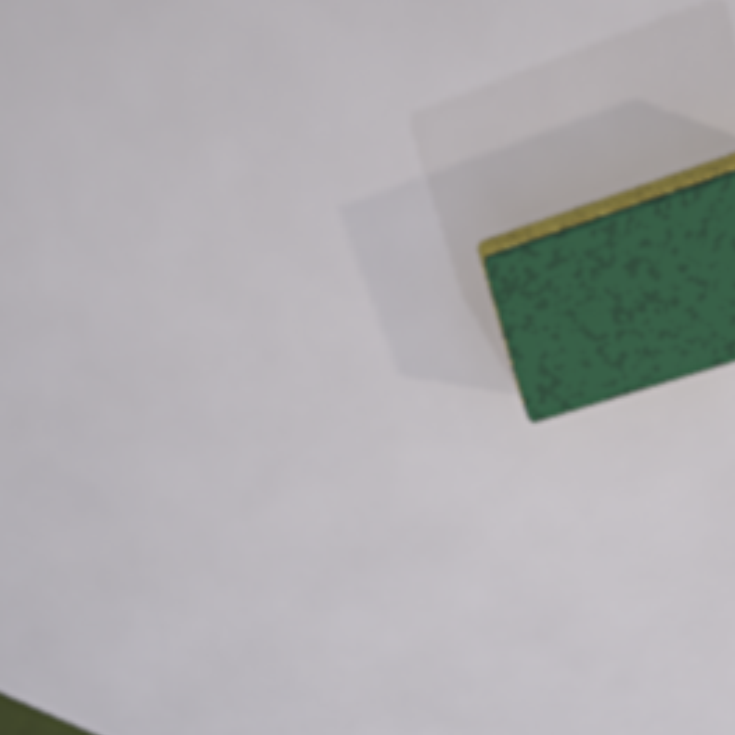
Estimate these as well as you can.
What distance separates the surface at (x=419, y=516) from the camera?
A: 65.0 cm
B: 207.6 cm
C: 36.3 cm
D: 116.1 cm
C: 36.3 cm
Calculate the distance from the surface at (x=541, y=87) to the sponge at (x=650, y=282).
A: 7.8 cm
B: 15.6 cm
A: 7.8 cm
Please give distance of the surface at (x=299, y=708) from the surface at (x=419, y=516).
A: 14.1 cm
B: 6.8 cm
A: 14.1 cm
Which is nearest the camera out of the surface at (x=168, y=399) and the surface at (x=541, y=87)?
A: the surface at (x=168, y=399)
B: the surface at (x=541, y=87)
B: the surface at (x=541, y=87)
